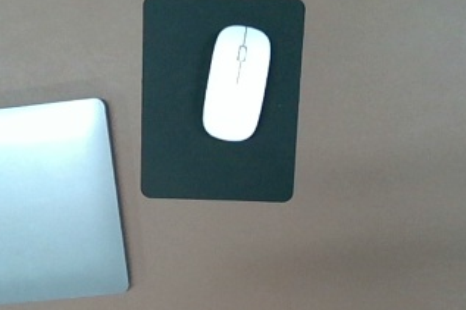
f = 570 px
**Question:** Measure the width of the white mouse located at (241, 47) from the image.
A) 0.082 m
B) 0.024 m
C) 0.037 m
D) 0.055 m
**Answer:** D)

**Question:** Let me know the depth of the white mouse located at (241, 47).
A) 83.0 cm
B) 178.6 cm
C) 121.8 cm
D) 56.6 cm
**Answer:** D)

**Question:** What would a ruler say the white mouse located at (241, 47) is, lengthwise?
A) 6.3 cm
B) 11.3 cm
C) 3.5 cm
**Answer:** B)

